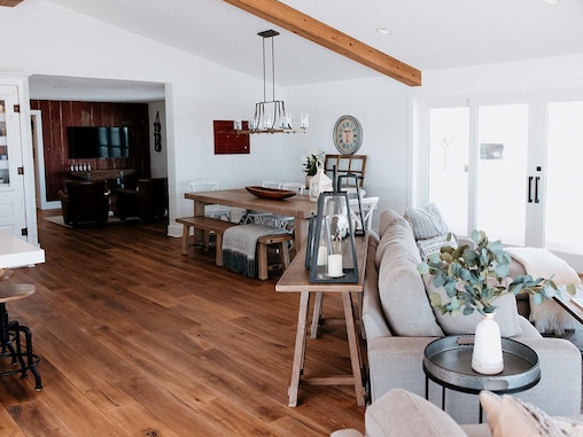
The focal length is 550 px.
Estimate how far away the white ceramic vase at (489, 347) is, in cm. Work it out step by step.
Edges: (487, 313), (487, 375)
True span: about 22.0 cm
Span in pixels = 375 - 313 = 62 px
Distance = focal length * true span / span in pixels = 550 * 22.0 / 62 = 195.2 cm
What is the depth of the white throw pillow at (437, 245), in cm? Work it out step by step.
Edges: (419, 251), (456, 238)
True span: about 35.3 cm
Span in pixels = sqrt((456 - 419)^2 + (251 - 238)^2) = 39 px
Distance = focal length * true span / span in pixels = 550 * 35.3 / 39 = 497.8 cm
